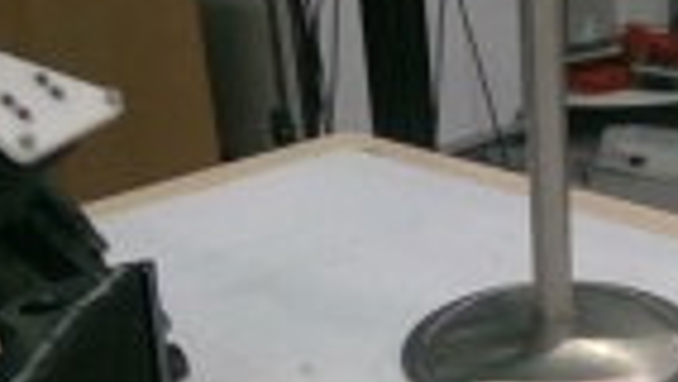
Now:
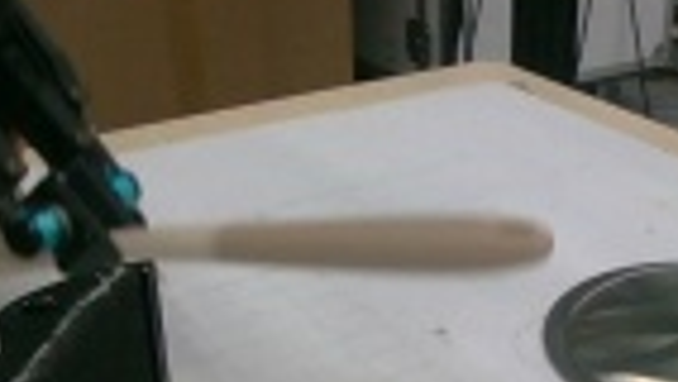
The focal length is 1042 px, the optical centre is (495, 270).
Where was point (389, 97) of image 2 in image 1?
[247, 174]
